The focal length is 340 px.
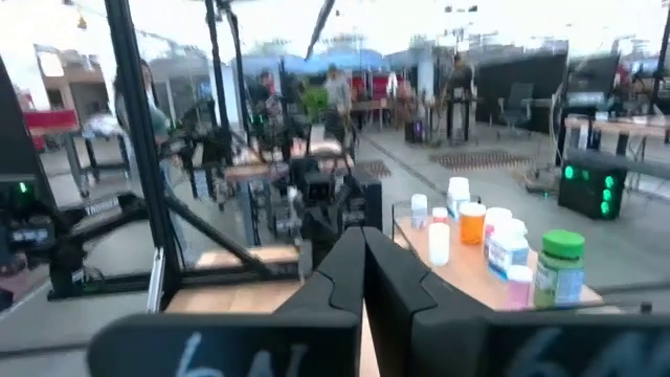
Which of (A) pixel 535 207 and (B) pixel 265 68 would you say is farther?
(B) pixel 265 68

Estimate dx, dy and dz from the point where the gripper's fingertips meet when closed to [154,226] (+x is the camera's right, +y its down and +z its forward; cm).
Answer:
(-41.9, 7.4, 64.9)

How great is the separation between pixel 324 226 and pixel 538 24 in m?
5.264

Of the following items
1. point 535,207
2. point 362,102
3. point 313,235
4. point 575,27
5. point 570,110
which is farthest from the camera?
point 362,102

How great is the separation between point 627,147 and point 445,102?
2.553 meters

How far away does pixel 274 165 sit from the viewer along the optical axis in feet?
6.924

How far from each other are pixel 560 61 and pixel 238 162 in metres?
4.316

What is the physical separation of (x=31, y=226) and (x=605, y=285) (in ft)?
9.145

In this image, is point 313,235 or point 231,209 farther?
point 231,209

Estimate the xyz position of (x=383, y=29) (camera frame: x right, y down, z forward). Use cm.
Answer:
(75.1, -240.7, 518.2)

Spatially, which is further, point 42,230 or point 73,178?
point 73,178

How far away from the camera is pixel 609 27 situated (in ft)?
13.273

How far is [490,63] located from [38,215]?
560.0 centimetres

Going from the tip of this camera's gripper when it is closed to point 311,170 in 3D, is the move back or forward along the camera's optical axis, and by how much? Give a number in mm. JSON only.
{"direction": "forward", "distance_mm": 588}

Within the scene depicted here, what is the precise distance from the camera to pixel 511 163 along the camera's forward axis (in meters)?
4.932

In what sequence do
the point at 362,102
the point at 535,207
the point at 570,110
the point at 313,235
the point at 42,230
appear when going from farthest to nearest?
1. the point at 362,102
2. the point at 570,110
3. the point at 535,207
4. the point at 42,230
5. the point at 313,235

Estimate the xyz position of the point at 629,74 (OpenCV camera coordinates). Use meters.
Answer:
(3.408, -1.281, 3.853)

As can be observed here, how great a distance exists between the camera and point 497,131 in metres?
5.361

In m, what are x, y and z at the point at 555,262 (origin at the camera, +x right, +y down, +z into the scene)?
(0.267, 0.093, 0.404)

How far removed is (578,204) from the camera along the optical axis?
3212mm

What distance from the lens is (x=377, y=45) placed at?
523.7 centimetres

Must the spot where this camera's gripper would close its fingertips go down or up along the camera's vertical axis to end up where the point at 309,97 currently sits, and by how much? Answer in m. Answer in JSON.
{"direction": "up", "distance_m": 0.834}

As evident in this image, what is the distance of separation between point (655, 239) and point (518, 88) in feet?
9.218

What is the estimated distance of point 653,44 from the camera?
392.5cm

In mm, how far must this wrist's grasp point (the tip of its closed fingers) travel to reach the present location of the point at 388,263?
30

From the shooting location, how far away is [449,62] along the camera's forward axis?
5302 mm

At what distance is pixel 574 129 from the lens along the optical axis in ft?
12.672
